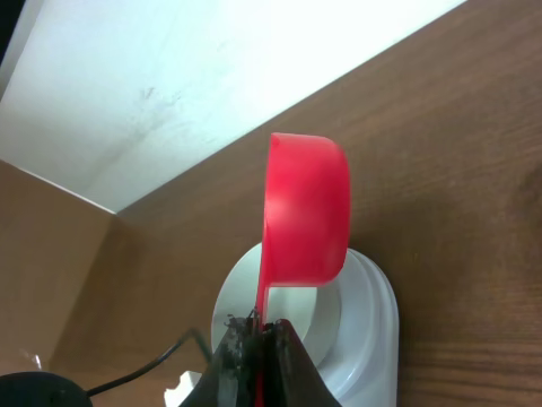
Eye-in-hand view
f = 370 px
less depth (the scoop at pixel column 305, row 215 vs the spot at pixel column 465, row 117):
scoop at pixel column 305, row 215
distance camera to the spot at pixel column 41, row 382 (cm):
16.1
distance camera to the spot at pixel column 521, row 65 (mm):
335
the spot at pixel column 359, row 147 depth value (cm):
43.9
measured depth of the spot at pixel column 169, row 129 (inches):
28.3
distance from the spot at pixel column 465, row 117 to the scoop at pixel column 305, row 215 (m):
0.314
